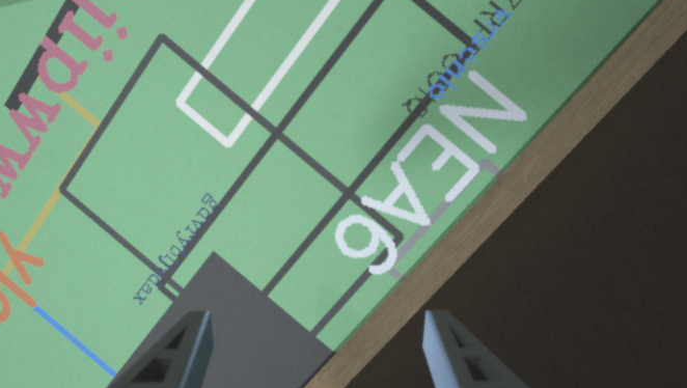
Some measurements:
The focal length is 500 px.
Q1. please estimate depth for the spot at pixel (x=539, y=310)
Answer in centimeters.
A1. Around 69.3 centimeters.

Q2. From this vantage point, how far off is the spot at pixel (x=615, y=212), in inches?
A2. It's about 28.1 inches away.

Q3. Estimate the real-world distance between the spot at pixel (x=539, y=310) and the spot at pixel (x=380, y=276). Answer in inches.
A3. That's roughly 22.2 inches.

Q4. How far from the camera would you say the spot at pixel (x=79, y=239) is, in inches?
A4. Somewhere near 8.6 inches.

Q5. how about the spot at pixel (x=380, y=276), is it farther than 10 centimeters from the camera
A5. yes

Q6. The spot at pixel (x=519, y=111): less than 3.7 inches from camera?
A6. no

